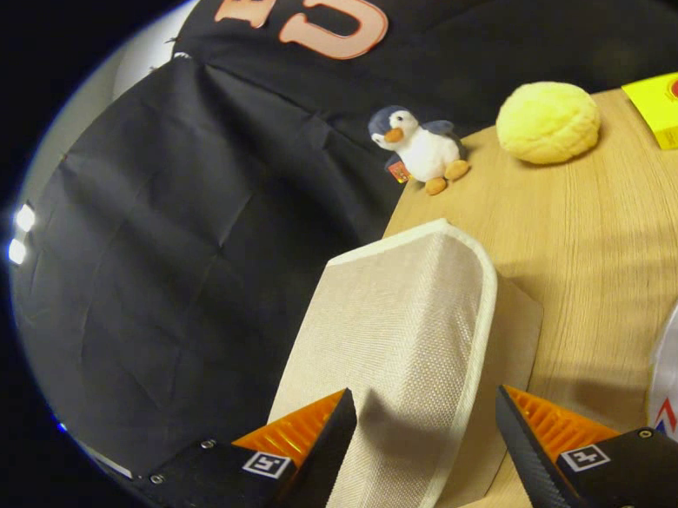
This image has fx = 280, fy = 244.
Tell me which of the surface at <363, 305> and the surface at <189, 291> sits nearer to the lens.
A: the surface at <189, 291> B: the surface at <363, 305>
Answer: B
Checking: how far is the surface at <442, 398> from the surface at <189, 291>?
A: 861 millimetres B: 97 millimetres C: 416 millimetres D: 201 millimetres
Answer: A
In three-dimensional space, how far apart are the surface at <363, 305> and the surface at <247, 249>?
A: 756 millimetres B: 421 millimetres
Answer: A
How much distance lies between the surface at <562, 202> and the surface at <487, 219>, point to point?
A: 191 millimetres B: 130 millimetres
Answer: B
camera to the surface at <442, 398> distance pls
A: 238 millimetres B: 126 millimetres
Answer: B
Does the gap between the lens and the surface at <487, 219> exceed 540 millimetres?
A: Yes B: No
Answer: B
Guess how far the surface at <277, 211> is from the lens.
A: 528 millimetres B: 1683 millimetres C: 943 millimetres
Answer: C
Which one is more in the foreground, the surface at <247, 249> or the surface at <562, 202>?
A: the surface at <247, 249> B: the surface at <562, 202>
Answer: B
